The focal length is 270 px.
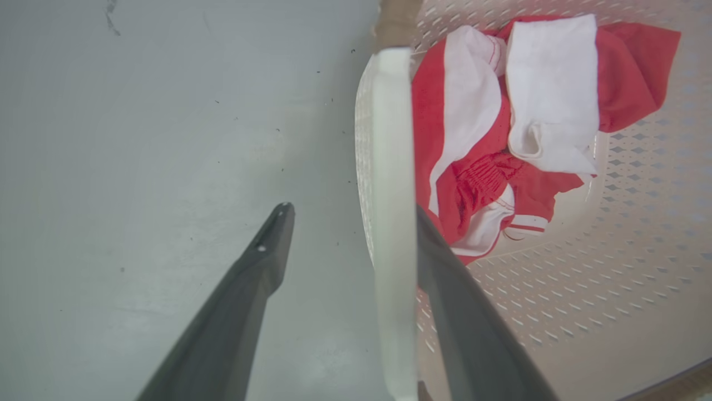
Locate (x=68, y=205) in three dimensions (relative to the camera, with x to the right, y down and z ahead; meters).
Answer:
(-0.220, 0.011, 0.201)

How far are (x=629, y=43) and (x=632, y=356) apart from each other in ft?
0.74

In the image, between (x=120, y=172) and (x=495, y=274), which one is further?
(x=495, y=274)

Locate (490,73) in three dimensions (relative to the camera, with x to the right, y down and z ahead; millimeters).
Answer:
(92, -80, 183)

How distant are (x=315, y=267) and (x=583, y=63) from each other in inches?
9.90

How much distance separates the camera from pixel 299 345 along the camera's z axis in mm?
249

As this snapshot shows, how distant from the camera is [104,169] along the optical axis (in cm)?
20.0

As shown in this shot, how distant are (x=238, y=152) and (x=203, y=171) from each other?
3.1cm

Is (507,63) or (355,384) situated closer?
(507,63)

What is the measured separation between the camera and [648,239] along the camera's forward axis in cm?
23.7

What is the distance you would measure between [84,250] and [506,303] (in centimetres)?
34.6

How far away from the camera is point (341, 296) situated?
24.0cm

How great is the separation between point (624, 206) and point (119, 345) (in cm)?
48.5

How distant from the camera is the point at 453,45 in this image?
0.578 feet

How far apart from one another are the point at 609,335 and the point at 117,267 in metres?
0.38

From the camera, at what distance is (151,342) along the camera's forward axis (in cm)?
22.8

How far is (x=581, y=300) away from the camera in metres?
0.22

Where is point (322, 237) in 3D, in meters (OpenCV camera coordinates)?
(-0.027, 0.038, 0.228)

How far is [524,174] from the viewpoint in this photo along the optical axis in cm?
22.0

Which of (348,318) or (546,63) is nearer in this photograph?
(546,63)

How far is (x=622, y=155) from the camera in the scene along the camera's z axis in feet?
0.84
